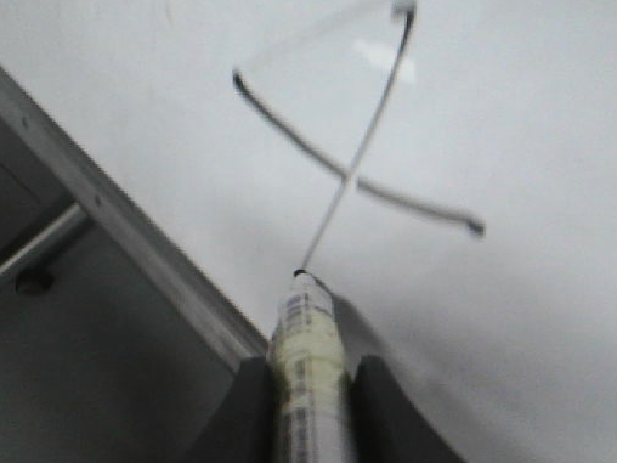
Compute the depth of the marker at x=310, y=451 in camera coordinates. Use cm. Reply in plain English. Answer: Maybe 8.3 cm.
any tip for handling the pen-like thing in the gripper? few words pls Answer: grip firmly, press tip lightly
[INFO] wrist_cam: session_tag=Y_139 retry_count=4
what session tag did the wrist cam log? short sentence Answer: The logged session tag is Y_139.
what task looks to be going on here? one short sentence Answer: The gripper seems to be drawing dark lines on a white surface with a marker.
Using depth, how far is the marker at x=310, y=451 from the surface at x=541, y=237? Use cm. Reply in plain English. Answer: Best guess: 9.2 cm.
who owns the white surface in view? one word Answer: Unknown
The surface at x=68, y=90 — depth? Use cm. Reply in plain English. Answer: Estimated at 26.5 cm.
